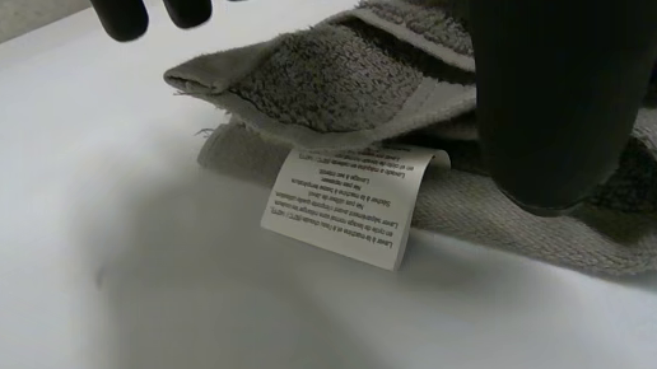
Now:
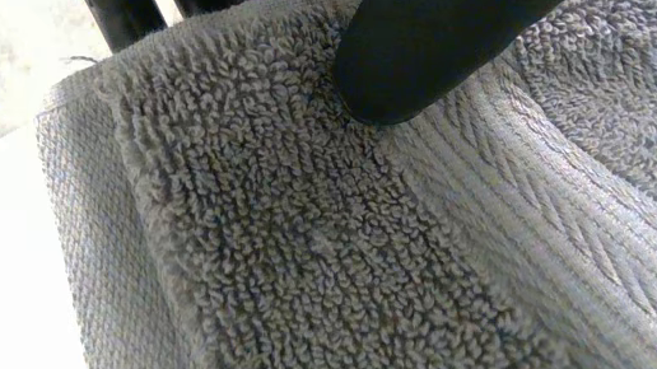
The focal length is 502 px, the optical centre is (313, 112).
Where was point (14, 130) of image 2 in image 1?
out of view
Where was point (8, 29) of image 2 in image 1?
out of view
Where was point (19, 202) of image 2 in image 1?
out of view
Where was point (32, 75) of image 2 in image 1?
out of view
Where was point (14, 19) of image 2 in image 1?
out of view
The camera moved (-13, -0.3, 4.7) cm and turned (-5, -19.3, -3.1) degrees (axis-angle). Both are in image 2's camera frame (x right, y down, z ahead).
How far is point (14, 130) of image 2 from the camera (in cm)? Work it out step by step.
Match in image 1: out of view, so can't triangulate
Depth by eye ≈ 55.9 cm
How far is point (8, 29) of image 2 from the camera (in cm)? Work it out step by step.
Match in image 1: out of view, so can't triangulate
Depth by eye ≈ 52.4 cm
